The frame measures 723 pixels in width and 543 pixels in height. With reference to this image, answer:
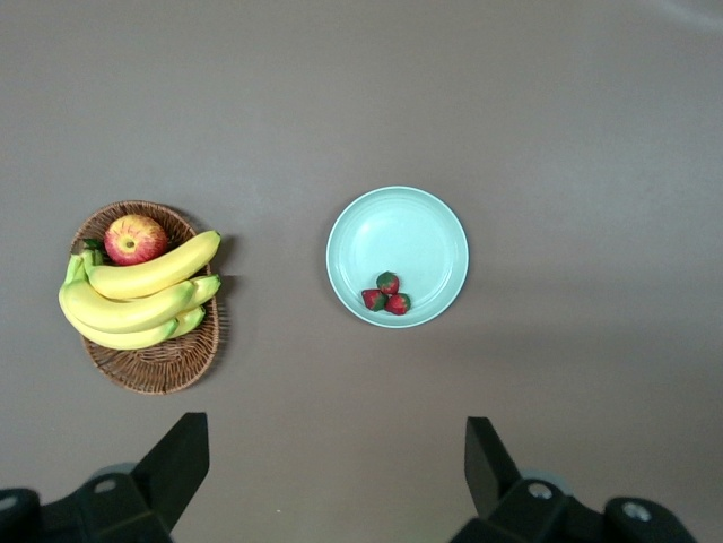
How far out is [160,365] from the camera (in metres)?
0.651

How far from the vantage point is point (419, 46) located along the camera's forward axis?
0.606 metres

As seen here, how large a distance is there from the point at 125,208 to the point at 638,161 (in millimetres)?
725

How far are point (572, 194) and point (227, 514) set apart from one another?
28.18 inches

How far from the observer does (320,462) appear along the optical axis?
26.59 inches

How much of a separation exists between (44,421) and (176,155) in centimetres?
46.2

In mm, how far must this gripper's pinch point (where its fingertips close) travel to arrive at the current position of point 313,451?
555

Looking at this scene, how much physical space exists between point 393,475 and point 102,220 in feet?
1.869

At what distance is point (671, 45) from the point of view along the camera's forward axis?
601 millimetres

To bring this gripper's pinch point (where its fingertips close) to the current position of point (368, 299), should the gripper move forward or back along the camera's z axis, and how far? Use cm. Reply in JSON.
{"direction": "forward", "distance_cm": 46.1}

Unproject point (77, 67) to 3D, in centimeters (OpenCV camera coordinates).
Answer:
(-40.7, -29.5, 61.4)

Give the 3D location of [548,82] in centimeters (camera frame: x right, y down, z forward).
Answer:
(25.7, -27.2, 60.8)

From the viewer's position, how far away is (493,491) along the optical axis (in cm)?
11.7

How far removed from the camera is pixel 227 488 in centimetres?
68.3

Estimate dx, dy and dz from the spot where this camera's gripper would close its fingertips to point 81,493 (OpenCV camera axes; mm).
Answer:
(-56, -11, -62)

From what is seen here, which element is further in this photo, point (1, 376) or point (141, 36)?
point (1, 376)

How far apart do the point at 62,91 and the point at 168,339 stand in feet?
1.263

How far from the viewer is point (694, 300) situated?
25.16 inches

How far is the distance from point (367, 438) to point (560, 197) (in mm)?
457

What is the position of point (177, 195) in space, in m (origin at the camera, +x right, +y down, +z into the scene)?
(-0.271, -0.118, 0.632)

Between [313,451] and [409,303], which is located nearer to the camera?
[409,303]

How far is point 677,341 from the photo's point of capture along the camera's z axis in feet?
2.120

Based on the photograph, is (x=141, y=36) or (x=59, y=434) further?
(x=59, y=434)

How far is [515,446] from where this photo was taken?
0.667 metres

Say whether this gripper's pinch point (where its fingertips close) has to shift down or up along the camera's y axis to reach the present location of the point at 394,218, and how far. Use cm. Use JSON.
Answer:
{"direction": "up", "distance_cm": 14.4}
